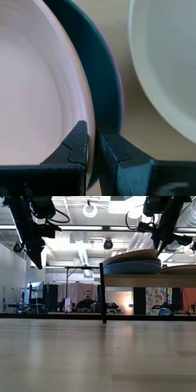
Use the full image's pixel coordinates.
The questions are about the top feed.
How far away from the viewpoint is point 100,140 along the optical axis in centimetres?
8.3

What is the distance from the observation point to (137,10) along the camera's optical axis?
0.419 ft

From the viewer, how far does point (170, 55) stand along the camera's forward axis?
14.4cm

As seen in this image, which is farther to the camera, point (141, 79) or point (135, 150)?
point (141, 79)

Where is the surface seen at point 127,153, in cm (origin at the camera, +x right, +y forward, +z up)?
(1.1, 6.8, -2.1)

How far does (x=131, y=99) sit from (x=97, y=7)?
0.09 meters

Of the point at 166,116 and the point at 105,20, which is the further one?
the point at 105,20

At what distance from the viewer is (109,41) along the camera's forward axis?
0.548 ft

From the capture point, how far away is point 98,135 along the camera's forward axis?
0.09 metres

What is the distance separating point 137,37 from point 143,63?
19 mm

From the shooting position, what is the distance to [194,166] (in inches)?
1.51

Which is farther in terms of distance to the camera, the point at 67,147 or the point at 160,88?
the point at 160,88

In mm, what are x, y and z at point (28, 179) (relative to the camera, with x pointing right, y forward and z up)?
(-14, 34, -17)

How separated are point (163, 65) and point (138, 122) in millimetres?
59

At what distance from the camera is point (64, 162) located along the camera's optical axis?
0.192 ft

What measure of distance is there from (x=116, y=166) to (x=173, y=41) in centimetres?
11.6

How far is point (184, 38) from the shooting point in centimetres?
14.3
